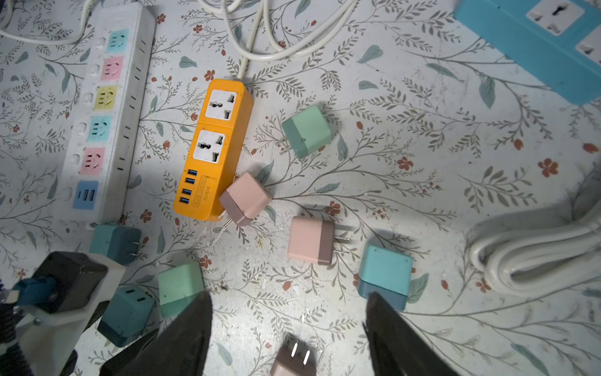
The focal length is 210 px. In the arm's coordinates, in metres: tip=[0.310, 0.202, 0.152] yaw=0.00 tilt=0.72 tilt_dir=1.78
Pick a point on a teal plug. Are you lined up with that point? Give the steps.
Teal plug: pixel (385, 273)
Spot straight below the gripper: (315, 266)
Error right in the image ≈ 0.066 m
Error up in the image ≈ 0.000 m
Image right, in the arm's axes = (cos(yaw), sin(yaw)) = (cos(0.00), sin(0.00)) = (1.000, 0.000)
Image up, in the arm's axes = (-sin(yaw), cos(yaw)) = (0.000, 1.000)
Move = error right × image right + error up × image up = 0.066 × (1.000, 0.000) + 0.000 × (0.000, 1.000) = (0.066, 0.000) m
New position = tip + move = (0.310, 0.202) + (0.066, 0.000) = (0.376, 0.202) m
Distance to move = √(0.066² + 0.000²) = 0.066 m
Lined up (within 0.02 m)? 0.066 ≥ 0.02, so no
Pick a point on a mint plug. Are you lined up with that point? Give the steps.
Mint plug: pixel (307, 129)
Spot straight below the gripper: (315, 266)
Error right in the image ≈ -0.004 m
Error up in the image ≈ 0.136 m
Image right, in the arm's axes = (cos(yaw), sin(yaw)) = (cos(0.00), sin(0.00)) = (1.000, 0.000)
Image up, in the arm's axes = (-sin(yaw), cos(yaw)) = (0.000, 1.000)
Move = error right × image right + error up × image up = -0.004 × (1.000, 0.000) + 0.136 × (0.000, 1.000) = (-0.004, 0.136) m
New position = tip + move = (0.310, 0.202) + (-0.004, 0.136) = (0.306, 0.338) m
Distance to move = √((-0.004)² + 0.136²) = 0.136 m
Lined up (within 0.02 m)? 0.136 ≥ 0.02, so no
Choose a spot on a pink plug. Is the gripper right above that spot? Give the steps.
Pink plug: pixel (310, 239)
Spot straight below the gripper: (315, 266)
Error right in the image ≈ -0.002 m
Error up in the image ≈ 0.027 m
Image right, in the arm's axes = (cos(yaw), sin(yaw)) = (cos(0.00), sin(0.00)) = (1.000, 0.000)
Image up, in the arm's axes = (-sin(yaw), cos(yaw)) = (0.000, 1.000)
Move = error right × image right + error up × image up = -0.002 × (1.000, 0.000) + 0.027 × (0.000, 1.000) = (-0.002, 0.027) m
New position = tip + move = (0.310, 0.202) + (-0.002, 0.027) = (0.308, 0.229) m
Distance to move = √((-0.002)² + 0.027²) = 0.027 m
Lined up (within 0.02 m)? 0.027 ≥ 0.02, so no
